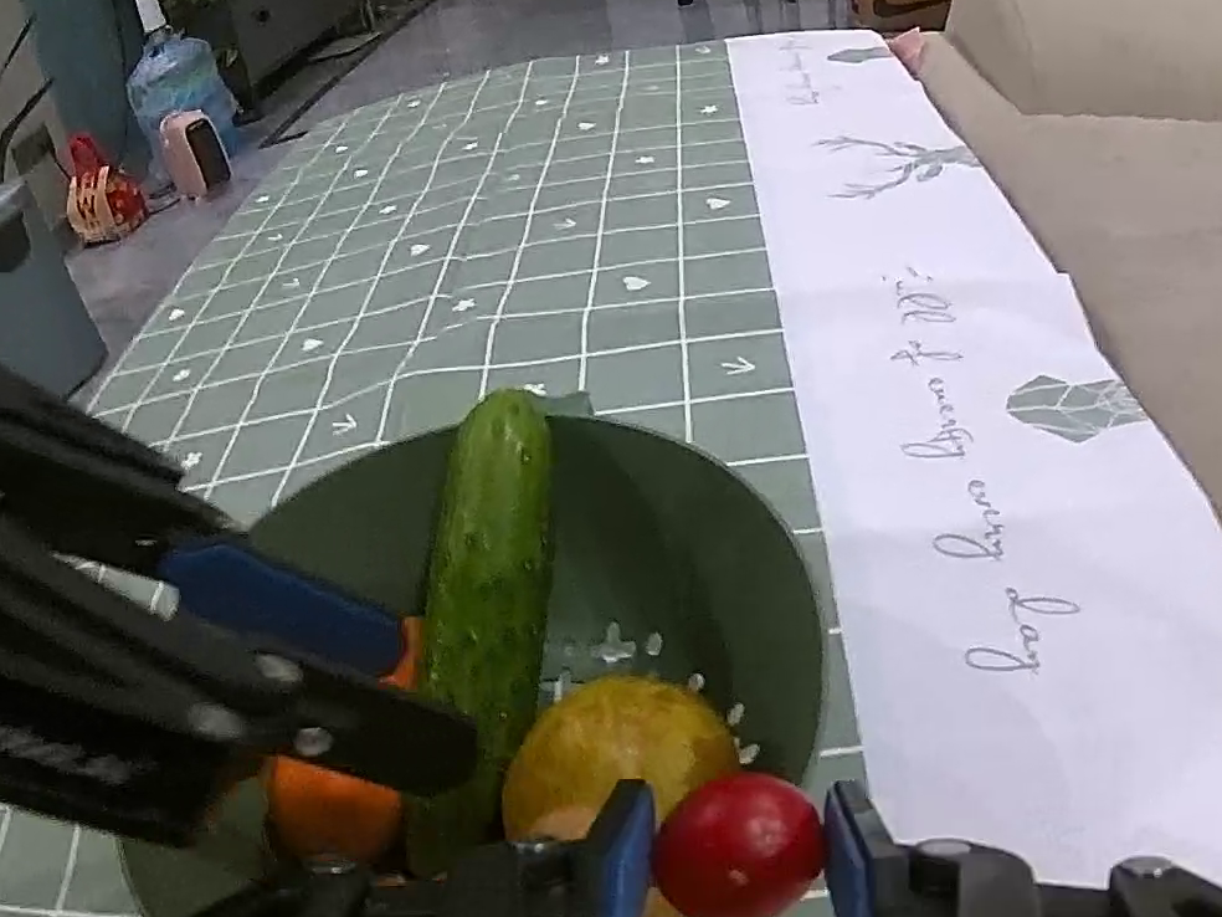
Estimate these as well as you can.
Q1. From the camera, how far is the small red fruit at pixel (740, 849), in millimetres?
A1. 133 mm

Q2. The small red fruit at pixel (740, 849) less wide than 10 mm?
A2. No

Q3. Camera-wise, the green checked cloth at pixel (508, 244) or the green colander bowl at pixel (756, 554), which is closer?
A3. The green colander bowl

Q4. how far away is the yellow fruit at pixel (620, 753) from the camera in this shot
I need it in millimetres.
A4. 222 mm

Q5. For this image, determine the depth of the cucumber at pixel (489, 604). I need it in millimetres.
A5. 247 mm

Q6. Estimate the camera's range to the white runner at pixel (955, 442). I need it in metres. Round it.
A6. 0.38 m

